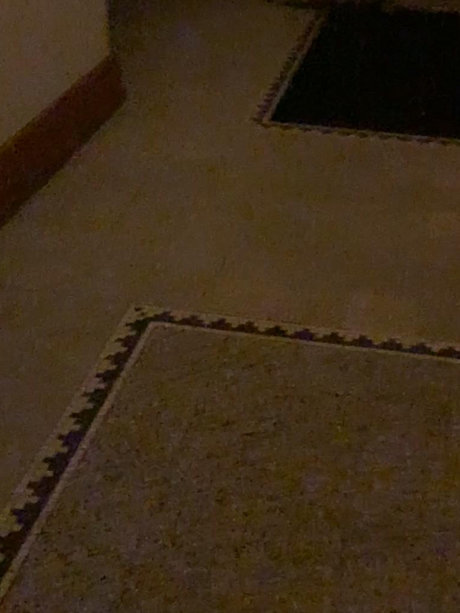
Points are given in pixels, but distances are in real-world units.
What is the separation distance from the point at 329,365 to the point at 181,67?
8.03 ft

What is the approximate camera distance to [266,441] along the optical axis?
7.22 feet

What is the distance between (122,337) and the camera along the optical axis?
2.56 m

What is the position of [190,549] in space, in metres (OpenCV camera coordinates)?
(-0.08, 0.48, 1.92)

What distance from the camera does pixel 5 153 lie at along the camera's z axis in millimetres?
3129

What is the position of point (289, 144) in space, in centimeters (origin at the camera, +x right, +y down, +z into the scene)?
(23, -64, 371)

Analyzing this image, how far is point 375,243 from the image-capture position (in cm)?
303

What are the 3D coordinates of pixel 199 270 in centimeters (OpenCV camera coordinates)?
(-9, -11, 287)

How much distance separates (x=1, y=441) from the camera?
7.21ft

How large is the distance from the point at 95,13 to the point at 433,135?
1.45 meters

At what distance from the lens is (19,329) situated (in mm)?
2589

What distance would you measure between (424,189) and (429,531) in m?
1.71

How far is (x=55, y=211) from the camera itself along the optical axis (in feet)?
10.4

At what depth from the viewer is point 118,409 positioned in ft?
7.55

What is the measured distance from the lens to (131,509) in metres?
2.02
